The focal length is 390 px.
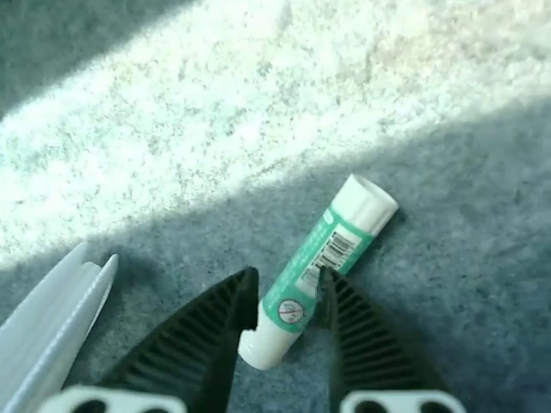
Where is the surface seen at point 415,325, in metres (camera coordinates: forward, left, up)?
(0.144, -0.048, -0.044)

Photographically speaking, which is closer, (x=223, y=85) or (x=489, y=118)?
(x=489, y=118)

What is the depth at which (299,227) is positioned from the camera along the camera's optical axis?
0.500 ft

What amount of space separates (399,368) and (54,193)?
7.01 inches

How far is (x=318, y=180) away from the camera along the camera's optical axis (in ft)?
0.480

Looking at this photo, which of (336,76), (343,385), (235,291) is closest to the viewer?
(343,385)

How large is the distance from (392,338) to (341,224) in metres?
0.047

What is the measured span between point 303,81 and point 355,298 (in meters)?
0.079

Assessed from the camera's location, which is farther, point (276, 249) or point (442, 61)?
point (276, 249)

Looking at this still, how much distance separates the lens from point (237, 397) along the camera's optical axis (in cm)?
17.8

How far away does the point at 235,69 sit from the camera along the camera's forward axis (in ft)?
0.488

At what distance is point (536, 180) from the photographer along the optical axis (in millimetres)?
123

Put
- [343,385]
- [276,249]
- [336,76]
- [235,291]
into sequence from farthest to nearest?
[276,249] → [336,76] → [235,291] → [343,385]

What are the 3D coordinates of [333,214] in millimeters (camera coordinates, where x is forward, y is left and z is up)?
(136, -17, -3)

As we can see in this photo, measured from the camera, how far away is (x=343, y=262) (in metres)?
0.137

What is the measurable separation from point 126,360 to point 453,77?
4.85 inches

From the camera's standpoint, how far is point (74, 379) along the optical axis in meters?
0.211

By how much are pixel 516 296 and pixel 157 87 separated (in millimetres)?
156

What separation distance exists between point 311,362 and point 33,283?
15.4 cm

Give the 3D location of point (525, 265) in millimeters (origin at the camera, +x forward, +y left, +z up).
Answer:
(129, -79, -19)

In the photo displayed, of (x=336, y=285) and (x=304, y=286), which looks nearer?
(x=336, y=285)

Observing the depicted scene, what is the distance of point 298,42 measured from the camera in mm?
139

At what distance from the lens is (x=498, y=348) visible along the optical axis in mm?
136
